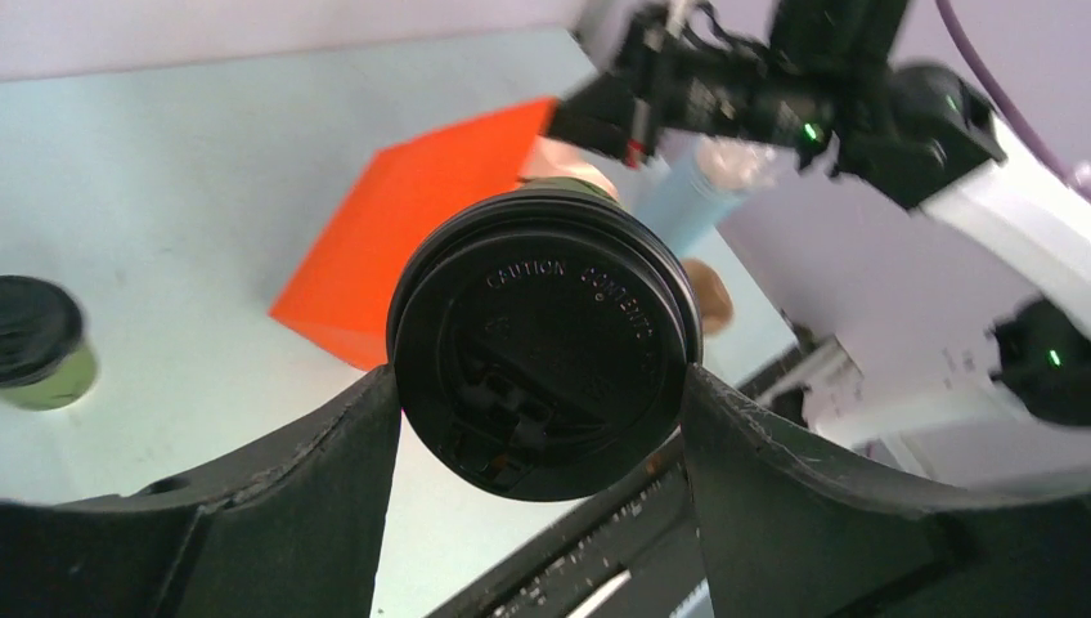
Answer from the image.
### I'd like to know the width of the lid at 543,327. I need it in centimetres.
8.0 centimetres

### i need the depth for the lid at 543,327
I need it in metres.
0.139 metres

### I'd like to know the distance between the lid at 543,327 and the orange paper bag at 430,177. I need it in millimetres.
413 millimetres

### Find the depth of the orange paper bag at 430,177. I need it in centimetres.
51.6 centimetres

